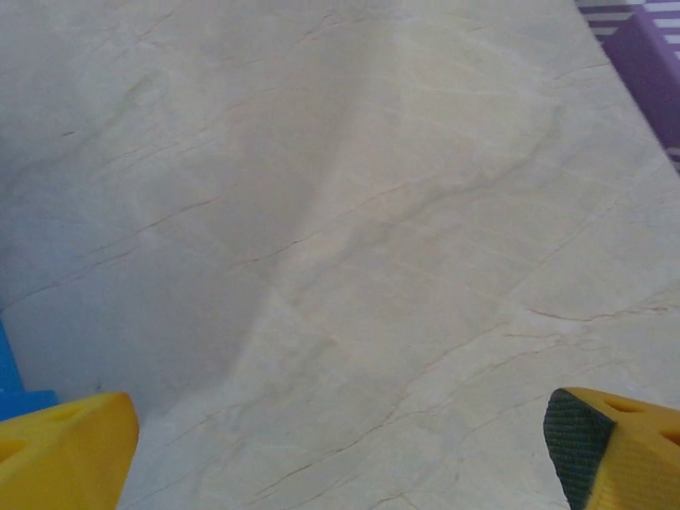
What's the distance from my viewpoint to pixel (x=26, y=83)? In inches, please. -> 7.5 in
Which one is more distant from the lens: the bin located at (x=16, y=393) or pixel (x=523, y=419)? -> Pixel (x=523, y=419)
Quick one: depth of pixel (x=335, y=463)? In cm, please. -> 16.3 cm
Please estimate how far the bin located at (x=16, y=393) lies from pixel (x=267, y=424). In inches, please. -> 3.5 in
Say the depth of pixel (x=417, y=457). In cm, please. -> 16.6 cm
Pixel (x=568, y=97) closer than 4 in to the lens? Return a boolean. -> False
